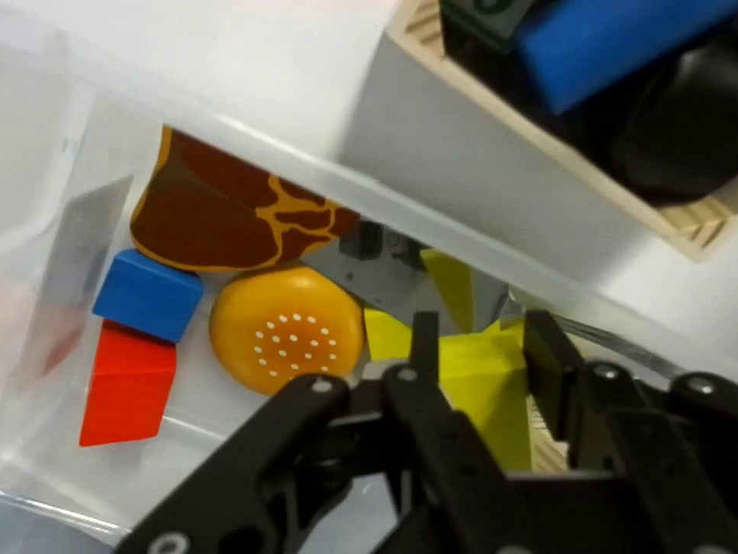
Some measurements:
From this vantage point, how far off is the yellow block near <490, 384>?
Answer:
0.161 m
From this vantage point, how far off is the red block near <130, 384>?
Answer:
0.237 m
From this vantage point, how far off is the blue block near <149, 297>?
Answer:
0.233 m
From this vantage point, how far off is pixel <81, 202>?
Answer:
0.198 m
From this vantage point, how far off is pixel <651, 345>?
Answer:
0.274 m
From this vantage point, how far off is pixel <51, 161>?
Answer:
0.248 m
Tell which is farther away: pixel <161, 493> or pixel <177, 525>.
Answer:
pixel <161, 493>
